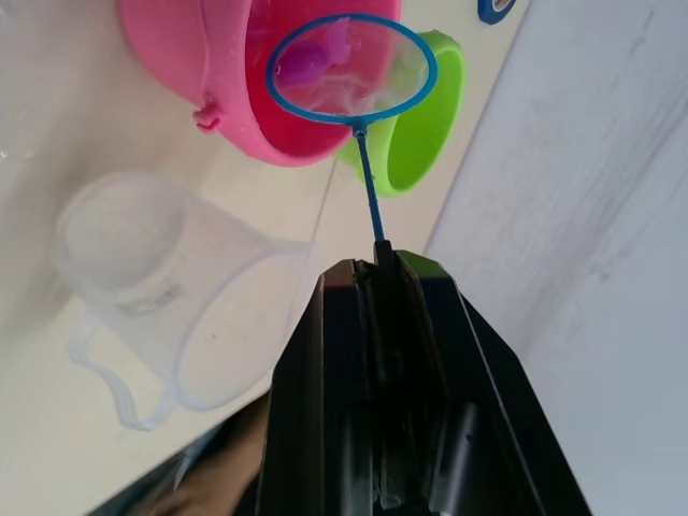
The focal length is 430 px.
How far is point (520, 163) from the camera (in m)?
0.672
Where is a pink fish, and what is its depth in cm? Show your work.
Position in the image: (304, 61)
Edge pixels: (307, 41), (324, 72)
Size in pixels = sqrt((324 - 307)^2 + (72 - 41)^2) = 35 px
Actual size ≈ 1.6 cm
Depth = focal length * actual size / size in pixels = 430 * 1.6 / 35 = 19.7 cm
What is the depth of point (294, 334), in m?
0.069
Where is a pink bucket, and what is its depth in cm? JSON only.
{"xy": [206, 48], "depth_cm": 14.6}
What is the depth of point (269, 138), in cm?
20.1
